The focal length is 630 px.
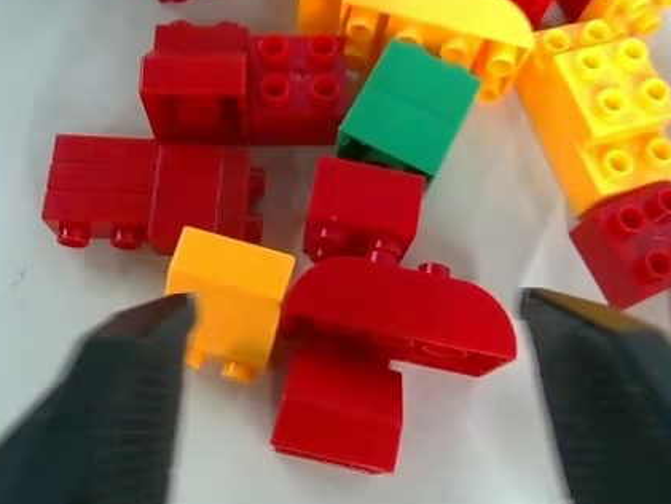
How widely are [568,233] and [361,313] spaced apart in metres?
0.083

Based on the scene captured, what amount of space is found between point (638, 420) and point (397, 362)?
0.339ft

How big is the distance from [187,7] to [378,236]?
10.7 centimetres

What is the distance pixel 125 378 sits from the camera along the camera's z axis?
0.072 metres

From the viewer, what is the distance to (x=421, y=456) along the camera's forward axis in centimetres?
16.2

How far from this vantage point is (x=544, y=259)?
0.619 feet

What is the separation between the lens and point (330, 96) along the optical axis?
175mm

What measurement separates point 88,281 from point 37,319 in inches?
0.63

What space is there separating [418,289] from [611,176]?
0.073 m

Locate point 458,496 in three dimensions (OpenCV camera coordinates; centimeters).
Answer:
(3.1, 6.3, 16.0)

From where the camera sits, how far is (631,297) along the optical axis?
0.568ft

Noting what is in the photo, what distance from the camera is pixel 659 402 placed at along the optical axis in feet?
0.217

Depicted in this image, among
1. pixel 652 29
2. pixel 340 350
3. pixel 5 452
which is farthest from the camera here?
pixel 652 29

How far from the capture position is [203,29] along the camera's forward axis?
174mm

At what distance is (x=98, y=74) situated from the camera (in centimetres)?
19.1

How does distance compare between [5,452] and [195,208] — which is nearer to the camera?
[5,452]

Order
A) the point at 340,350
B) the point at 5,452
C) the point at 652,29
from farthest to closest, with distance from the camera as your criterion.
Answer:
the point at 652,29 → the point at 340,350 → the point at 5,452

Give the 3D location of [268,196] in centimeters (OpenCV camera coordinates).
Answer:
(-1.9, -1.6, 18.3)

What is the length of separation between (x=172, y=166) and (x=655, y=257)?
132 mm

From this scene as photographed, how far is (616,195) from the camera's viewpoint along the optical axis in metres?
0.181

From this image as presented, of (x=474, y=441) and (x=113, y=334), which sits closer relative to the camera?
(x=113, y=334)

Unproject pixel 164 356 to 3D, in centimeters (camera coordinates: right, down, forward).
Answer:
(-2.3, 1.4, 8.4)

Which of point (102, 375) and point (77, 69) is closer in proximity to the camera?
point (102, 375)
